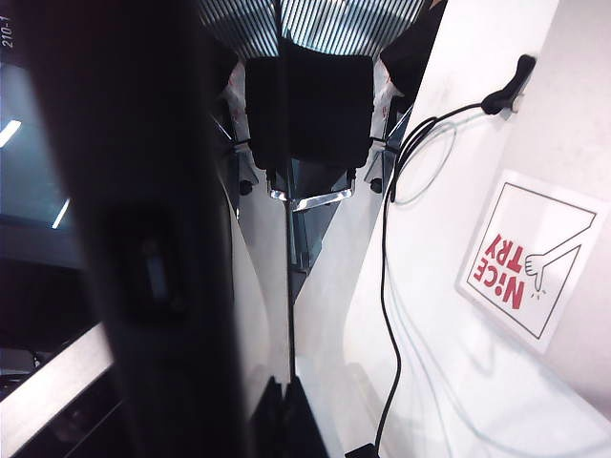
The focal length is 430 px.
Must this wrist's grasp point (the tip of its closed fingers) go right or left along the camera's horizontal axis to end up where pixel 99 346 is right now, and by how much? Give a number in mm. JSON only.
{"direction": "left", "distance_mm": 76}

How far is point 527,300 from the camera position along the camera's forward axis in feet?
0.863

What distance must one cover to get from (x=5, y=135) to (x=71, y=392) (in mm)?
3057

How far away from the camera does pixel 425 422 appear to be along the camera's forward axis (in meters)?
0.366

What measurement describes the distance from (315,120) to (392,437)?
1.227 metres

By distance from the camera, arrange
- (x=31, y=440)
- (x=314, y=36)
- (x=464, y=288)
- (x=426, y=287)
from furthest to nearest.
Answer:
1. (x=314, y=36)
2. (x=426, y=287)
3. (x=464, y=288)
4. (x=31, y=440)

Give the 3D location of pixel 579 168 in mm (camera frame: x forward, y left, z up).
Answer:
(244, -150, 33)

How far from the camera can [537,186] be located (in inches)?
10.66

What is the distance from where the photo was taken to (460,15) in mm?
438

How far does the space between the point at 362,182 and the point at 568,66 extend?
6.161 ft

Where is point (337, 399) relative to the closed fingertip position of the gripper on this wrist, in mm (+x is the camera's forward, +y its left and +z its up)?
(451, -42, -179)

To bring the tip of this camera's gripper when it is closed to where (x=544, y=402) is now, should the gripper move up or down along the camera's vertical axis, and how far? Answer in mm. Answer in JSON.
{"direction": "down", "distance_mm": 66}

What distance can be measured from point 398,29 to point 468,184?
1.819 meters

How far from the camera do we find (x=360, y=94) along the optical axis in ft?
5.048

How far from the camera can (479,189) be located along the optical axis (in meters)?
0.355

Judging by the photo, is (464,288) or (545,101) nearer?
(545,101)

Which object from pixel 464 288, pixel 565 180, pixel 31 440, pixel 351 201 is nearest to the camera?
pixel 31 440

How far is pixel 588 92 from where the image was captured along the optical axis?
0.247 meters

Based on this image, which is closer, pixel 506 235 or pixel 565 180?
pixel 565 180

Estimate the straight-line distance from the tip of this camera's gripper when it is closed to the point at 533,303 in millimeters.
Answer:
215

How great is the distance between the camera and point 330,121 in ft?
4.958

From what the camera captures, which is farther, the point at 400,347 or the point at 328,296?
the point at 328,296

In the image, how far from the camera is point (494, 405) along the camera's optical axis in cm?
29.5

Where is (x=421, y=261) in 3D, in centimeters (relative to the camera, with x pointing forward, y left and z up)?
(41.6, -10.6, -3.3)

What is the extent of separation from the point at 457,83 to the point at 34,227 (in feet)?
9.972

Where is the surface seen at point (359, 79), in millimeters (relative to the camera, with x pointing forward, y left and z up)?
(1540, -171, 524)

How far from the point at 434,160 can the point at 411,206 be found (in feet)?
0.173
